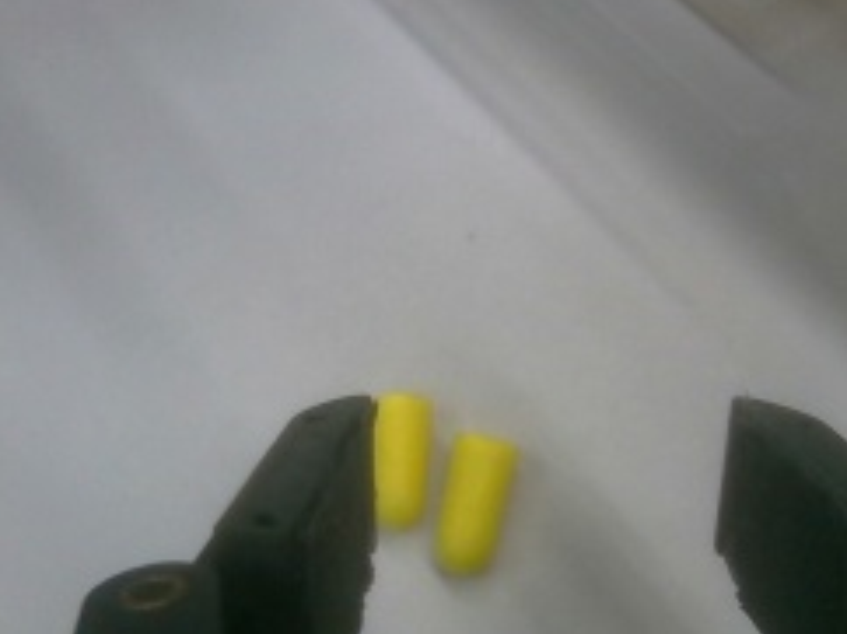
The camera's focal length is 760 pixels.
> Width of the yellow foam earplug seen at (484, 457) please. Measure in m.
Roughly 0.011 meters
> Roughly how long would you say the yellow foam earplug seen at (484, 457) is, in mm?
Roughly 26 millimeters
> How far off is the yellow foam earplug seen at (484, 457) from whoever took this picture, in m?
Roughly 0.144 meters
